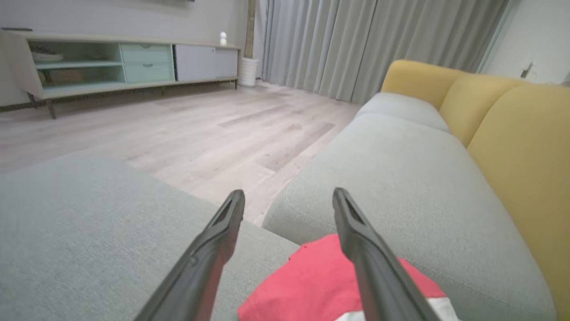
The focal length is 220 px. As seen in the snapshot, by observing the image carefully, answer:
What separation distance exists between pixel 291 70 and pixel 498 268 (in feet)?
11.742

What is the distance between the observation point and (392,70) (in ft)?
7.204

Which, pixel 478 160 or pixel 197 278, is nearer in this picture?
pixel 197 278

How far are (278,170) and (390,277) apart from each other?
3.897ft

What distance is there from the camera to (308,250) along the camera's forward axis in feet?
0.874

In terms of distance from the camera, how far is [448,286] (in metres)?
0.383

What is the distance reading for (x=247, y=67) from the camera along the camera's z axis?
9.568 ft

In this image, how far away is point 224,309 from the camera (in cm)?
22.6

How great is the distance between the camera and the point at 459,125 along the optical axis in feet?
4.275

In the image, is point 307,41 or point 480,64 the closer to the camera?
point 480,64

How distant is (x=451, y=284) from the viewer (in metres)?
0.381

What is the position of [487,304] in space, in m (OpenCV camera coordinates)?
(0.350, 0.219, 0.363)

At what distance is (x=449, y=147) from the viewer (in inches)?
35.52

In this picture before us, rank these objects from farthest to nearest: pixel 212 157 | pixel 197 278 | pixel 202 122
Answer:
1. pixel 202 122
2. pixel 212 157
3. pixel 197 278

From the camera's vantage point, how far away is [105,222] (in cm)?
30.1

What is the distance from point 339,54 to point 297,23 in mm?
783

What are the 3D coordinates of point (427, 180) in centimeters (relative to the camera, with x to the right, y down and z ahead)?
(38.8, 0.5, 59.5)

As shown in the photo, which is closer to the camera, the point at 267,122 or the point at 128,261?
the point at 128,261

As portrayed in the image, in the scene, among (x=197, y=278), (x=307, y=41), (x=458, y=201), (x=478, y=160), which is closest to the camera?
(x=197, y=278)

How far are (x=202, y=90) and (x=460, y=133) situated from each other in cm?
249.7

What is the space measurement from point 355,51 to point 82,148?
3101 mm

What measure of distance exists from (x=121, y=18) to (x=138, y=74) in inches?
20.67

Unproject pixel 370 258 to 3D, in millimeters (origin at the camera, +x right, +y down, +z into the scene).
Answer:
(28, 26, 71)
